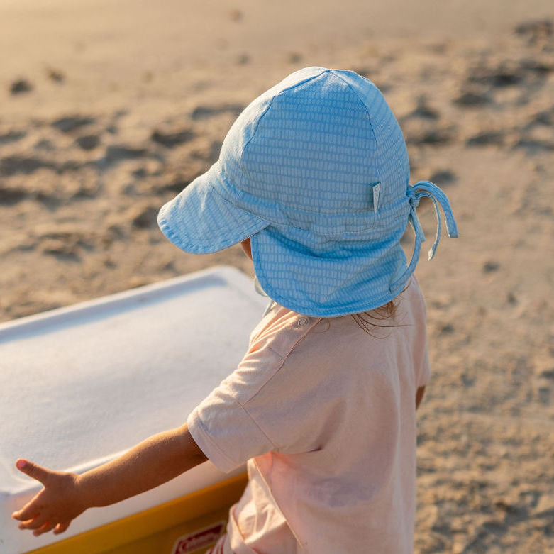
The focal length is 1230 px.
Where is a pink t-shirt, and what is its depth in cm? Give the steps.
Pixel: (321, 433)
Edge pixels: (287, 552), (413, 277)
Apparent size = √((413 - 287)² + (552 - 277)²) = 302 px
True size ≈ 27.6 cm
Distance from the camera = focal length · true size / apparent size = 1230 · 27.6 / 302 = 112.4 cm
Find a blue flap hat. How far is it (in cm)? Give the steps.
Pixel: (311, 195)
Edge pixels: (215, 163), (456, 235)
Apparent size = √((456 - 215)² + (235 - 163)²) = 252 px
True size ≈ 21.5 cm
Distance from the camera = focal length · true size / apparent size = 1230 · 21.5 / 252 = 104.9 cm
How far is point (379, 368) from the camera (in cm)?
110.3
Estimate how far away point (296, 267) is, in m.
1.047
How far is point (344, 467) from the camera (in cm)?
113.1
